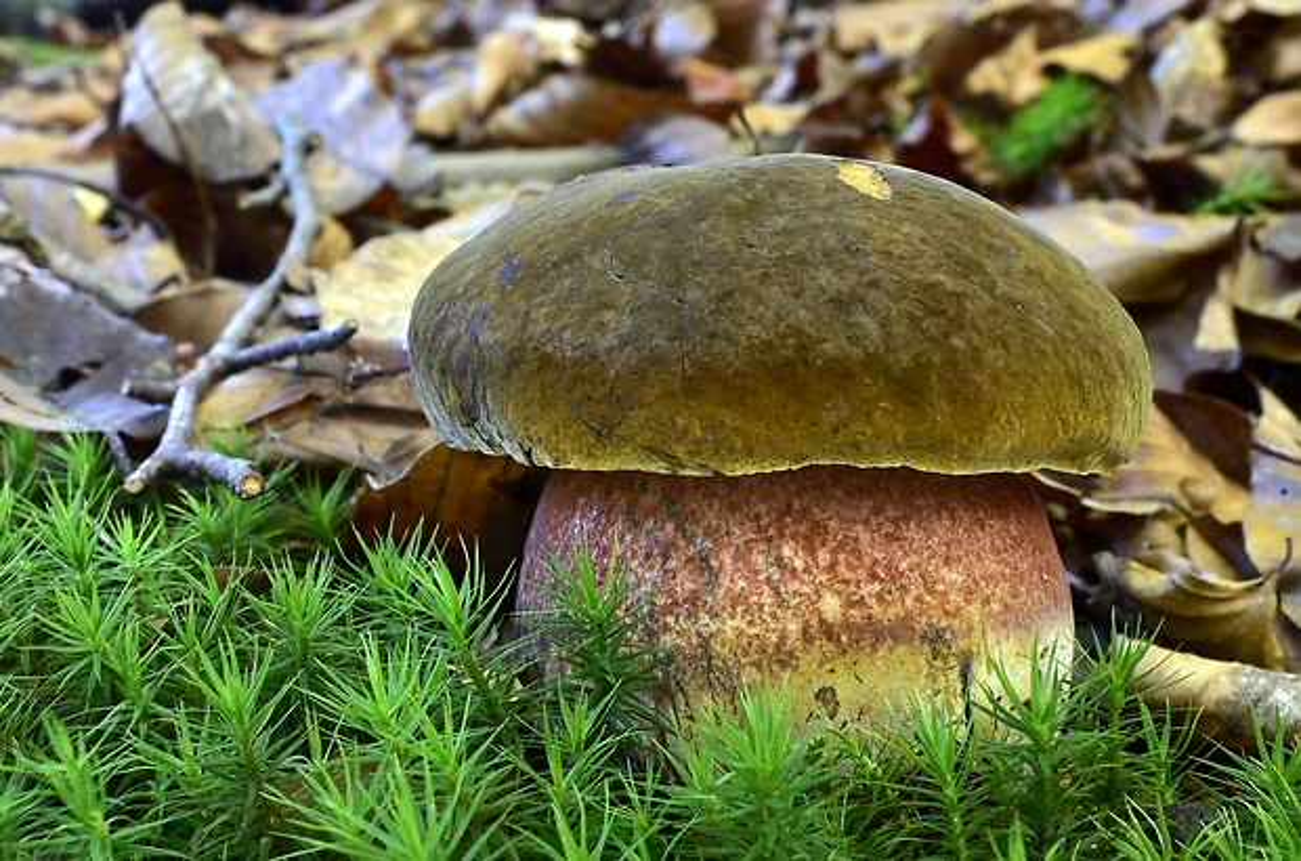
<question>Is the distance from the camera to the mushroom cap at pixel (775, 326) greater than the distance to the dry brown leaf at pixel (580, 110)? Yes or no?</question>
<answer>No</answer>
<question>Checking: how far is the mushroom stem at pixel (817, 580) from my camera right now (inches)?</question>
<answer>9 inches from the camera.</answer>
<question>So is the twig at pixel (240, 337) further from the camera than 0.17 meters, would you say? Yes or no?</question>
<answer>Yes</answer>
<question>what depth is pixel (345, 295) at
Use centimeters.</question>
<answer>It's about 32 centimeters away.</answer>
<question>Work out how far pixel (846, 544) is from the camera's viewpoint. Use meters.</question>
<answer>0.23 meters from the camera.</answer>
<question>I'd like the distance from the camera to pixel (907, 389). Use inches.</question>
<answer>I'd say 8 inches.</answer>
